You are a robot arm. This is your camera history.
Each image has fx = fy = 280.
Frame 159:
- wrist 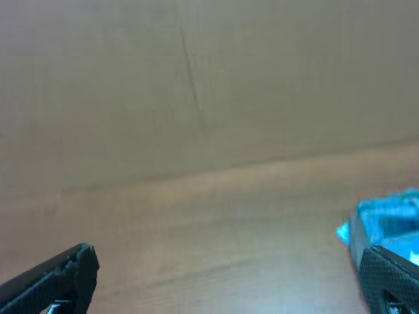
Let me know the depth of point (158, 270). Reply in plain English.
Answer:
Point (158, 270) has a depth from the camera of 579 millimetres.
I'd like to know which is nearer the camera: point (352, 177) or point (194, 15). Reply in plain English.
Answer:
Comparing point (352, 177) with point (194, 15), the nearer to the camera is point (194, 15).
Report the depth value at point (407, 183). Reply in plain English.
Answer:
In camera coordinates, point (407, 183) has a depth of 581 millimetres.
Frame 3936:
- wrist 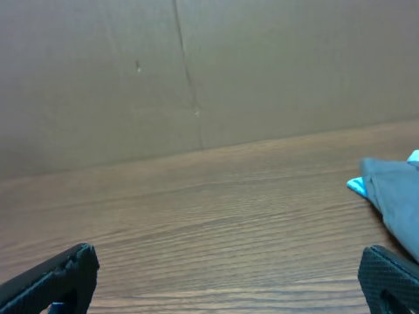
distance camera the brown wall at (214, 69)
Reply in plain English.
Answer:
The photo places the brown wall at (214, 69) at a depth of 586 millimetres.
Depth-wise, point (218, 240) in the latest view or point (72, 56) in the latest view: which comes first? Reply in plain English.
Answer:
Of point (218, 240) in the latest view and point (72, 56) in the latest view, the shallower in depth is point (218, 240) in the latest view.
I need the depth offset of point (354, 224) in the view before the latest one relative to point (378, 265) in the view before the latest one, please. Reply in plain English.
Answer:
The additional distance from the camera to point (354, 224) in the view before the latest one, beyond point (378, 265) in the view before the latest one, is 424 millimetres.
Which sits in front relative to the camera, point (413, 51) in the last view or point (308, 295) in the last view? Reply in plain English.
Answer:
Between point (413, 51) in the last view and point (308, 295) in the last view, the one that comes first in depth is point (308, 295) in the last view.
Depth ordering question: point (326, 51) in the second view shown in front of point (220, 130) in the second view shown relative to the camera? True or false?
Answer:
True.
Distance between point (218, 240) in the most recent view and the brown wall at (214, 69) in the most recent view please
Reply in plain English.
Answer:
The distance separating point (218, 240) in the most recent view and the brown wall at (214, 69) in the most recent view is roughly 359 millimetres.
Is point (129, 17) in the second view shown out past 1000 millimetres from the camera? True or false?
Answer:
False.
